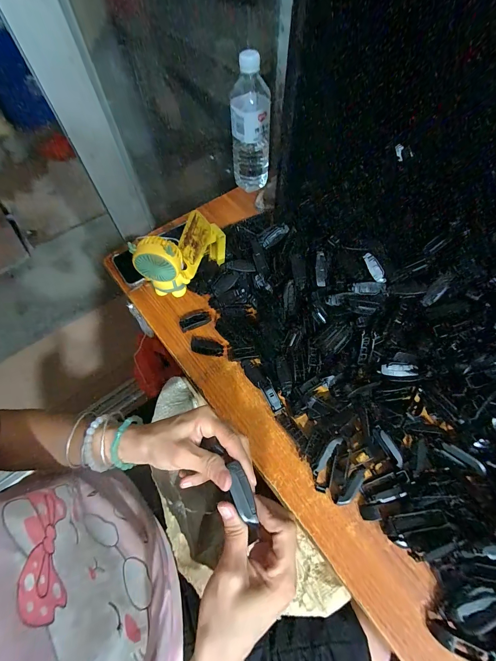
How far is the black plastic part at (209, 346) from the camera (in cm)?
42.9
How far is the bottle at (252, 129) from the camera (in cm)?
52.8
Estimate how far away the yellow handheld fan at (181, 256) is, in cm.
44.5
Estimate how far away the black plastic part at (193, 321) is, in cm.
44.4
